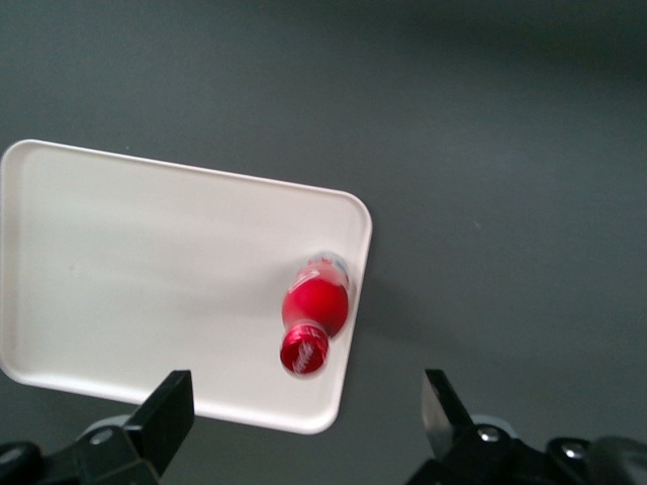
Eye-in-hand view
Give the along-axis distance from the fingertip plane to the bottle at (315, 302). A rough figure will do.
Estimated 12 cm.
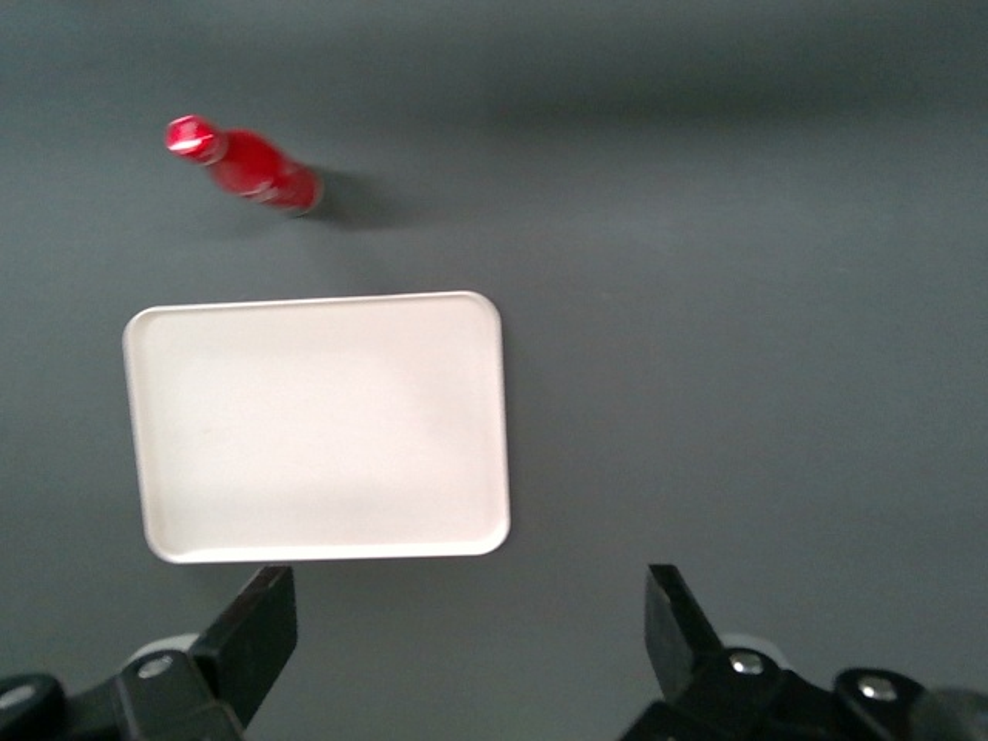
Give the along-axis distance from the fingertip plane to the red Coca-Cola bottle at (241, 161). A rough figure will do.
Estimated 32 cm.
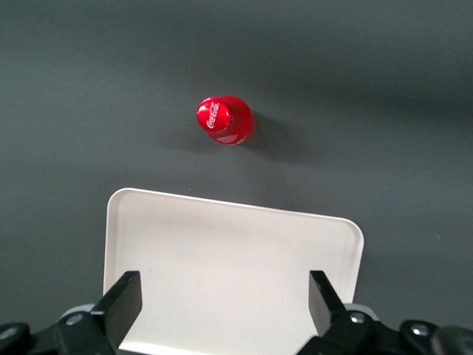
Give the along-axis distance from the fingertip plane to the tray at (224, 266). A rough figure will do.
Estimated 27 cm.
